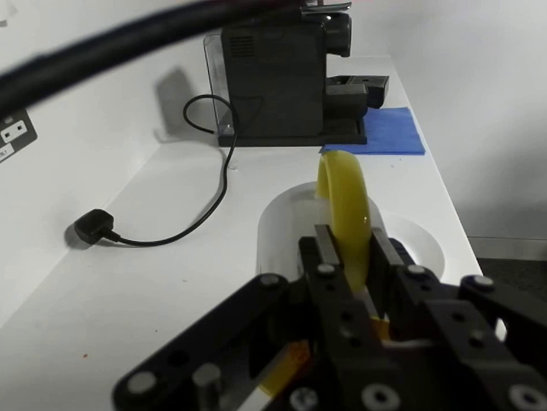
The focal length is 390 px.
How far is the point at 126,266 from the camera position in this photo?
0.541 metres

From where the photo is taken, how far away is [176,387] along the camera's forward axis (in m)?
0.082

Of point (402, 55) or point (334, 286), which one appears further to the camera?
point (402, 55)

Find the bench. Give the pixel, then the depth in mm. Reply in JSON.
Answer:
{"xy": [139, 319], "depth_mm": 461}

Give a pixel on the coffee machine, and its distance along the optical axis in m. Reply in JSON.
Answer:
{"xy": [277, 85], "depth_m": 0.755}

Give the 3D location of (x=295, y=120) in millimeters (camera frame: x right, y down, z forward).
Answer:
(45, -174, 800)

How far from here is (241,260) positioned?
53.5 centimetres

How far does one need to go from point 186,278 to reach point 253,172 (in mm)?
288

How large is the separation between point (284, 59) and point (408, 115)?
0.356 metres

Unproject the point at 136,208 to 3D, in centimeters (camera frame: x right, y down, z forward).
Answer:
(-23.3, 0.5, 66.2)

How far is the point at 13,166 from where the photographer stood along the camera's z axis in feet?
1.588

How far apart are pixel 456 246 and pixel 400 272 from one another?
1.484ft

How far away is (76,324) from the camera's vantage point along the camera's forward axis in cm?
46.1

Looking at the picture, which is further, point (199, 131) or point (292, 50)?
point (199, 131)

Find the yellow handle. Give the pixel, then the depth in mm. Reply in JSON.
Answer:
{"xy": [347, 200], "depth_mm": 158}

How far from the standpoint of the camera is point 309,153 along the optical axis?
0.788 metres

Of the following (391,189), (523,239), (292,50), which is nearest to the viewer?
(391,189)

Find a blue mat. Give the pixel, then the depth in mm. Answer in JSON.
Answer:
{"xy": [393, 133], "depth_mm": 827}

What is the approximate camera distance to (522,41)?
124.9 cm

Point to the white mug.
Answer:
(286,234)

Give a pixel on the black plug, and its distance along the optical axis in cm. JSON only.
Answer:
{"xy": [95, 225], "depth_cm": 56.2}

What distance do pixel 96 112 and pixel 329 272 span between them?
63.7 cm

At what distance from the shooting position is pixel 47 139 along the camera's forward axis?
1.767 ft
